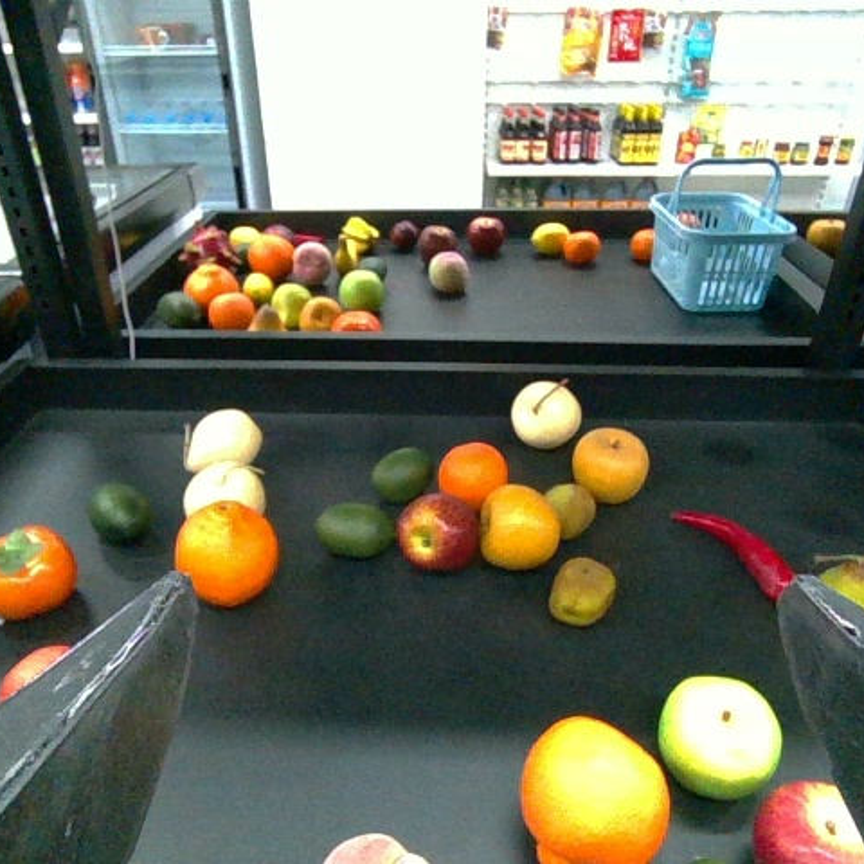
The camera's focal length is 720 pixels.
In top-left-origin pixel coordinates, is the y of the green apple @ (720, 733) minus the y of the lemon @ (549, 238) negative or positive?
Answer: positive
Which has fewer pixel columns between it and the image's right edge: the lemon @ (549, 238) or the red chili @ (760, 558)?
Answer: the red chili
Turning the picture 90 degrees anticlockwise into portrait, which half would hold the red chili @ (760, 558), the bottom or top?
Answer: top
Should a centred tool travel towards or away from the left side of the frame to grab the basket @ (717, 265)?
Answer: away from
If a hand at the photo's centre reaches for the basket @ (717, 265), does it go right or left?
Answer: right
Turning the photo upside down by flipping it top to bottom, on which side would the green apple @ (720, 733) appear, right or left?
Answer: right
